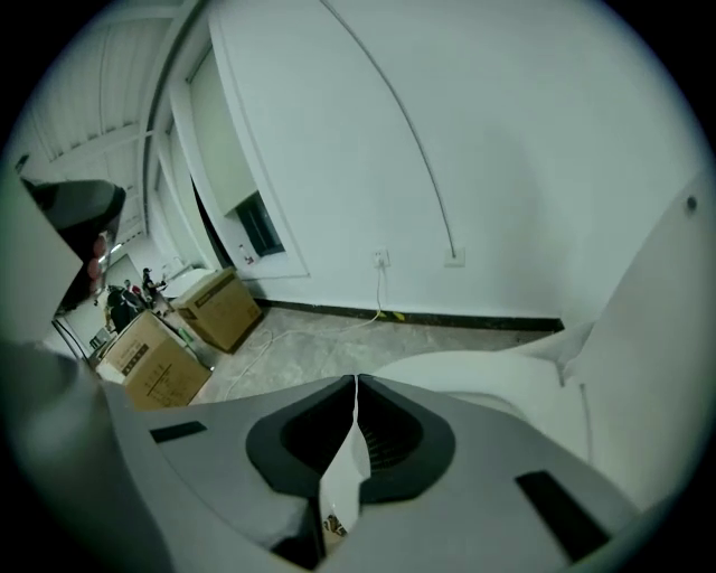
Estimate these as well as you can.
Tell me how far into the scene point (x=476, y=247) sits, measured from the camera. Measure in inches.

Point (x=476, y=247) sits about 23.9 inches away.

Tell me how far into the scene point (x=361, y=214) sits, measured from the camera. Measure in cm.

About 73.5 centimetres.

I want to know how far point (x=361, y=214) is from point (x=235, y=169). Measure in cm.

About 98.6 centimetres, straight-line.

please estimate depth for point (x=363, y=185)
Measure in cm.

It's roughly 65.2 centimetres from the lens.

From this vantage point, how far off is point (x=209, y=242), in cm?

The depth is 126.2 centimetres.

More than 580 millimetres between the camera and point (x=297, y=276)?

Yes.

